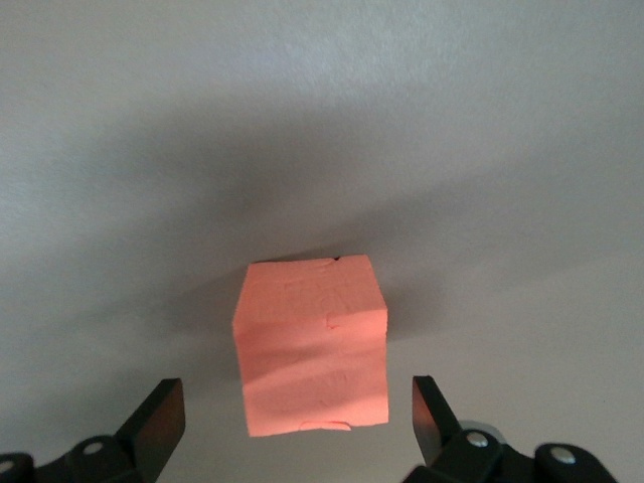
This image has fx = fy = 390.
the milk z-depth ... no milk visible
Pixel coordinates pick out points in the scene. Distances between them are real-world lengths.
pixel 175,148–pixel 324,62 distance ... 8 cm
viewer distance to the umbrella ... no umbrella in this image
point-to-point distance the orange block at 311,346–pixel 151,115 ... 13 cm
